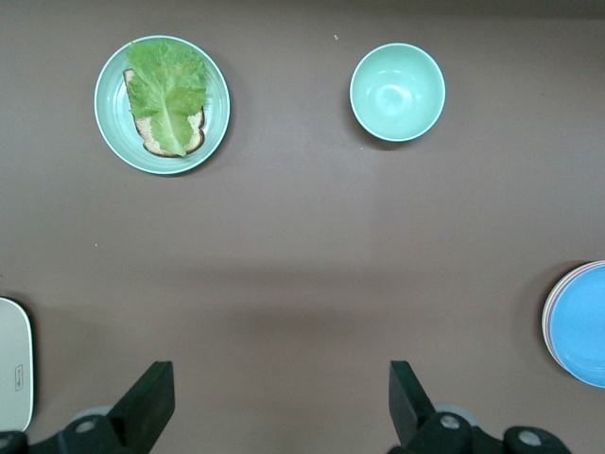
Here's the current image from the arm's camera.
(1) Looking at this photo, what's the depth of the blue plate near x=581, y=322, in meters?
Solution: Estimated at 0.591 meters.
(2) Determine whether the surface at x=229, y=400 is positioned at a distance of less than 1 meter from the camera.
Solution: Yes.
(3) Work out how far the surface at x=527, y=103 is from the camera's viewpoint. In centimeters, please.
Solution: I'd say 56.8 centimeters.
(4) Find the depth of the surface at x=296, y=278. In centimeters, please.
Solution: I'd estimate 58.9 centimeters.
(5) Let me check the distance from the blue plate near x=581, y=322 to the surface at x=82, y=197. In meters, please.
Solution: It comes to 0.828 meters.
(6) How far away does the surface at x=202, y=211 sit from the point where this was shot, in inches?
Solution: About 22.8 inches from the camera.
